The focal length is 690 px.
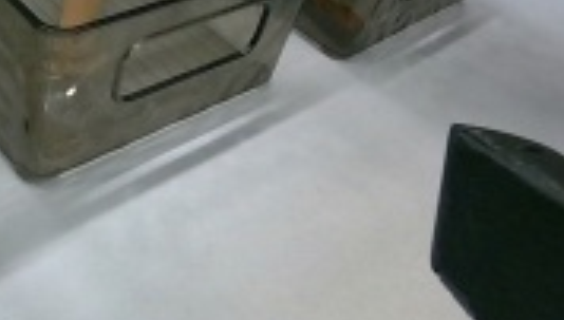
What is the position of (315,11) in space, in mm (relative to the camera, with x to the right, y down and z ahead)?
(17, -83, 390)

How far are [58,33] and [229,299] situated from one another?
115 millimetres

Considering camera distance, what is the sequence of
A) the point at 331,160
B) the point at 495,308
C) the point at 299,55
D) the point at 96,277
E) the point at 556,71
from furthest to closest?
the point at 556,71, the point at 299,55, the point at 331,160, the point at 96,277, the point at 495,308

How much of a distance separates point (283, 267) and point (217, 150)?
6.4cm

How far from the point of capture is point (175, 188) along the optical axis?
28.7cm

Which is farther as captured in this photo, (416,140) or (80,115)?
(416,140)

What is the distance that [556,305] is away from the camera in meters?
0.085

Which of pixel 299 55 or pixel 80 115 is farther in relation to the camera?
pixel 299 55

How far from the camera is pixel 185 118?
0.318 metres

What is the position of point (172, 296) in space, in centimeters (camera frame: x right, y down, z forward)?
(-4.0, 4.9, 25.0)

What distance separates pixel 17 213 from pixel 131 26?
84 mm

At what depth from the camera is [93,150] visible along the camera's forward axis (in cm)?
27.4

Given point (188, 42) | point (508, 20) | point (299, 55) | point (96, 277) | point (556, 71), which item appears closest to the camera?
point (96, 277)

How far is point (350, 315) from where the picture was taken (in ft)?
0.895

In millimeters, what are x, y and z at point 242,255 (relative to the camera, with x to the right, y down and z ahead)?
(-16, 37, 275)

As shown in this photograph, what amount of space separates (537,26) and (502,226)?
1.436 feet

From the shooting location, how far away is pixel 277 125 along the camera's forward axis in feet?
1.110

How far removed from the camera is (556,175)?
0.290ft

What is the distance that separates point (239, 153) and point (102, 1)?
0.393ft

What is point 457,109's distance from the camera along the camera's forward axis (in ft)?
1.301

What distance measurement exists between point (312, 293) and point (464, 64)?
0.697ft

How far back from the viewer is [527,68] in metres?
0.452

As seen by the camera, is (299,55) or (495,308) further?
(299,55)
